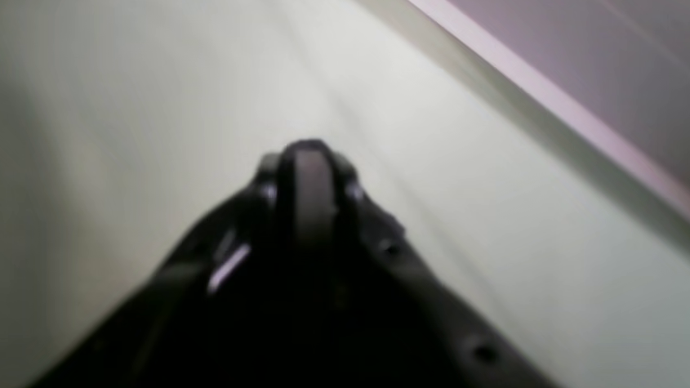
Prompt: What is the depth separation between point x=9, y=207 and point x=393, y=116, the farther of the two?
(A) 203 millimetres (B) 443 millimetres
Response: A

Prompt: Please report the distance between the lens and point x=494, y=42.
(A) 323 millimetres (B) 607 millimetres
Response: B

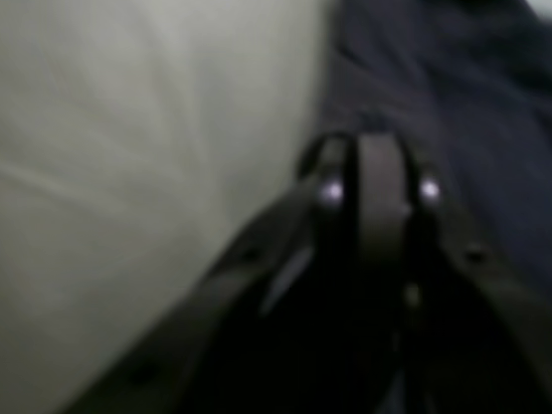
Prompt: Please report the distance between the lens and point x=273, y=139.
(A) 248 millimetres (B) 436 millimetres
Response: A

